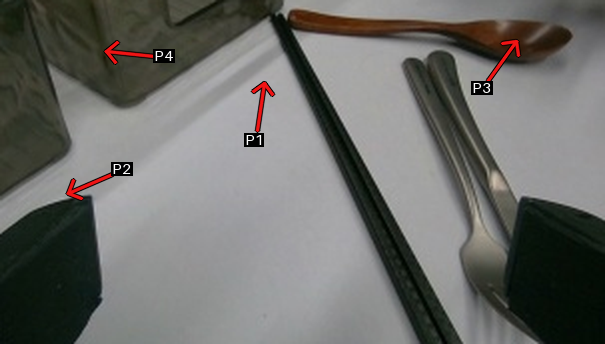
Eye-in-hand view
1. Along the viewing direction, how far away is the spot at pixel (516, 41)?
about 29.2 cm
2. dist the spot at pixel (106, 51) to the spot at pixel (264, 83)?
about 8.8 cm
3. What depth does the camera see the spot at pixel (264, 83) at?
about 25.0 cm
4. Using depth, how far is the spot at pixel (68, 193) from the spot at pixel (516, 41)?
about 27.9 cm
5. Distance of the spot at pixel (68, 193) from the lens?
about 18.2 cm
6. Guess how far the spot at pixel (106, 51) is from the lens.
about 19.6 cm
